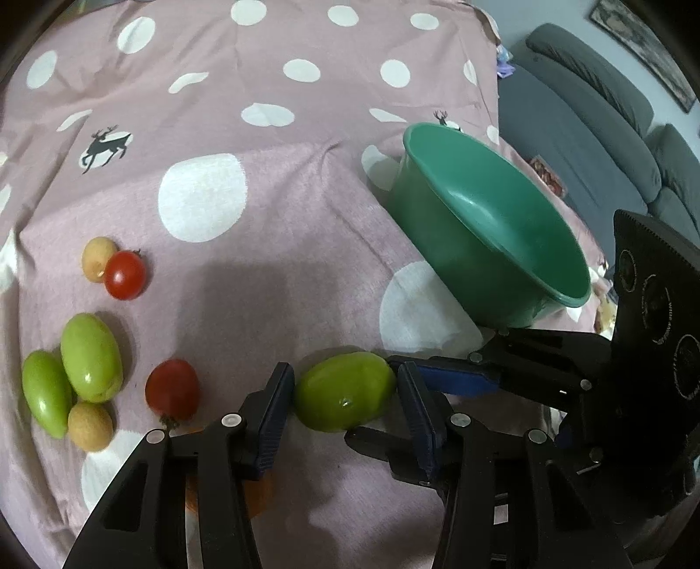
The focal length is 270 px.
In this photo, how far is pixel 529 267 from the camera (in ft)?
0.825

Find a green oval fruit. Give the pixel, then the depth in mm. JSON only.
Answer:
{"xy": [344, 391], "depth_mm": 107}

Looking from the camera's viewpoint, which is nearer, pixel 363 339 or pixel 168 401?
pixel 168 401

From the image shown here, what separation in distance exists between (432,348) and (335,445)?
3.07 inches

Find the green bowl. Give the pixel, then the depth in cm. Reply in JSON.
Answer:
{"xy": [495, 228], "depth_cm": 27.8}

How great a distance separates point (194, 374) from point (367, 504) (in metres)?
0.109

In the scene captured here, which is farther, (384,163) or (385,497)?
(384,163)

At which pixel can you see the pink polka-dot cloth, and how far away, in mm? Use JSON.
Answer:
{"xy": [263, 197], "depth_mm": 185}

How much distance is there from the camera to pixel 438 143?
225 millimetres

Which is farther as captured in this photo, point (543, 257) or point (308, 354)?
point (543, 257)

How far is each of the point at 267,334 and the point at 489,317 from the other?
0.144 metres

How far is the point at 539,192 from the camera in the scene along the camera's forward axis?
23.1 cm

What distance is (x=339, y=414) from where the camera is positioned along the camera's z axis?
10.3cm

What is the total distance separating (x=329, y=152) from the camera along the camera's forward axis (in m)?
0.201

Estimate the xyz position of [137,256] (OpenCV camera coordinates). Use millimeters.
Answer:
(-123, -25, 121)

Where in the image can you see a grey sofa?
[613, 131]

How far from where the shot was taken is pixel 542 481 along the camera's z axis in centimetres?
4.4

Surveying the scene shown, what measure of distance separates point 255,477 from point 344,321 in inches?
4.05

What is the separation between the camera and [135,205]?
13.3 centimetres

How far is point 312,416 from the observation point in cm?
10.4

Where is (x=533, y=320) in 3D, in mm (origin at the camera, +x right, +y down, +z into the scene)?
(132, 15, 159)
